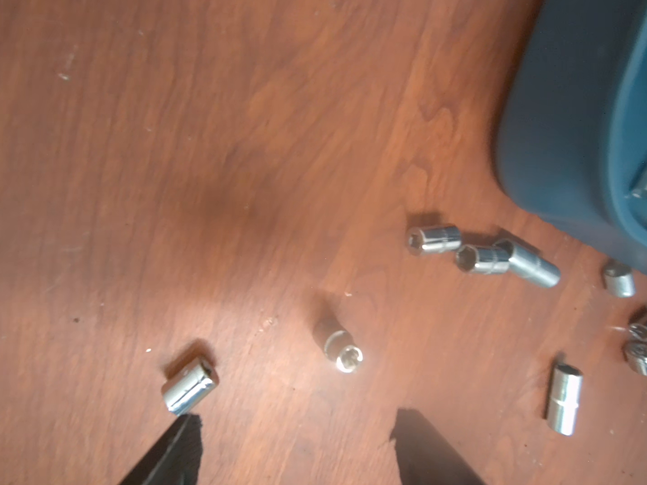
If the gripper were to line up with the squat chrome socket at 436,239, would it shift left or right?
Answer: Right
If the gripper were to line up with the knurled chrome socket at 641,352, would it shift left or right?
Answer: Right
Along the gripper's forward direction, how far do the fingertips have left to the squat chrome socket at 436,239?
Answer: Approx. 88 mm
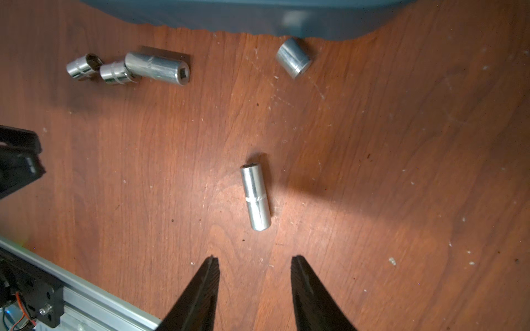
If the gripper were to line up with the short socket at 83,68, would it shift left or right?
Answer: Left
Along the gripper's forward direction, how far do the fingertips have left to the long chrome cylindrical socket at 251,170?
Answer: Approx. 57 mm
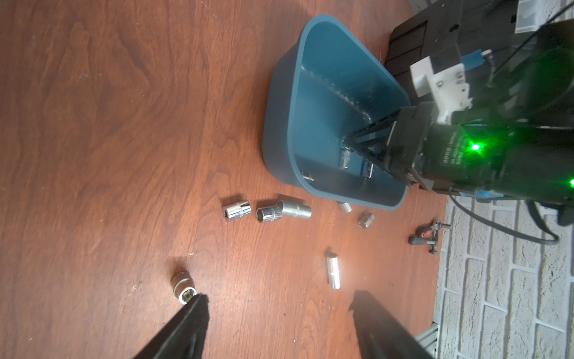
If the gripper were to line up with the small socket at 367,217, would it shift left or right?
Answer: Right
Along the gripper's forward direction, how far do the fingertips have left to the small socket at 367,217?
Answer: Approx. 225 mm
